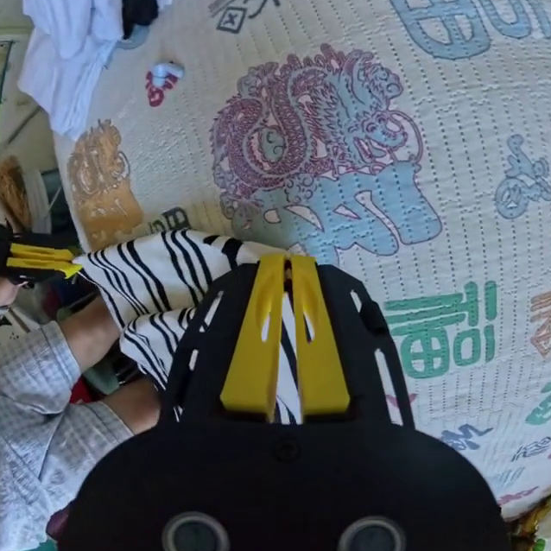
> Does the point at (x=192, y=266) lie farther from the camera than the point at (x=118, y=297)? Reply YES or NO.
NO
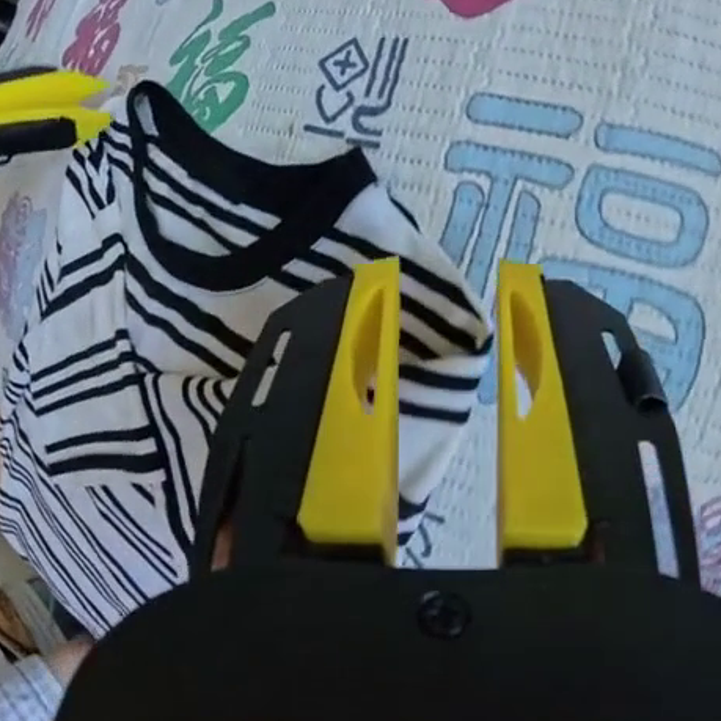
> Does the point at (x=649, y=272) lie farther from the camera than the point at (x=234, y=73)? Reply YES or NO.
NO
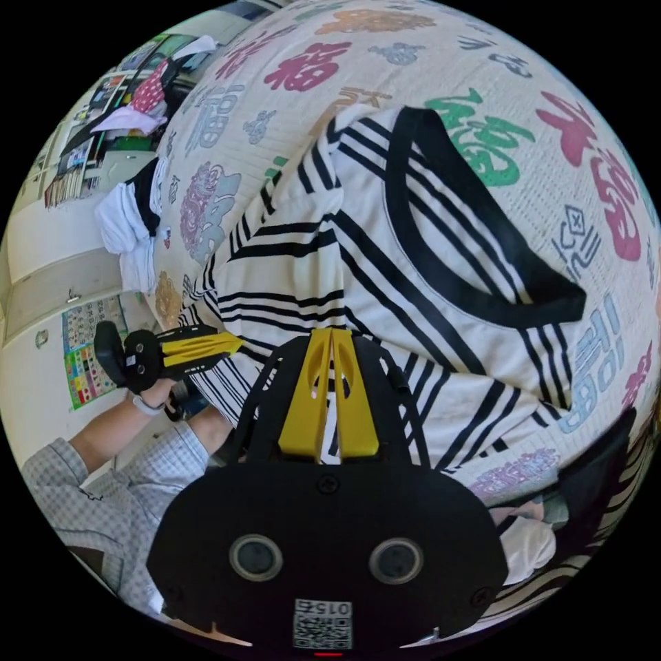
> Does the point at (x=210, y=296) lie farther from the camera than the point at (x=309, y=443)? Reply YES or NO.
YES
